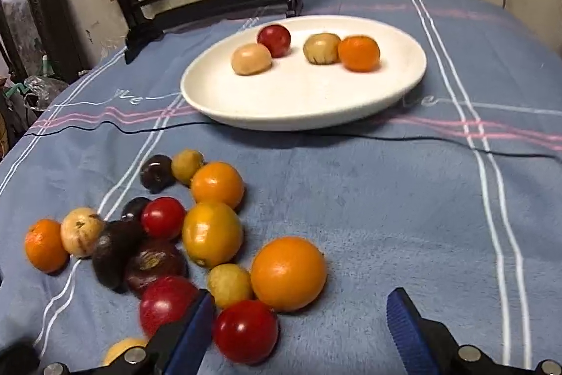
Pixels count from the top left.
Considering only the image's vertical axis, the way the orange near (288, 270) lies from the pale round fruit near (186, 163) is down.
The vertical direction in the picture that takes the white plate near (297, 96) to the pale round fruit near (186, 163) is down.
The vertical direction in the picture that takes the pale round fruit near (186, 163) to the red apple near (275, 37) is up.
the depth move for the orange near (288, 270) to reach the red apple, relative to the camera, is farther
the depth move for the pale round fruit near (186, 163) to reach the orange near (288, 270), relative to the camera, is closer
the orange near (288, 270) is the destination; in depth from the camera, the white plate near (297, 96) goes closer
The pale round fruit near (186, 163), when compared with the red apple in the photo, sits on the left.
To reach the white plate near (297, 96), the pale round fruit near (186, 163) would have to move horizontally in the image, toward the right.
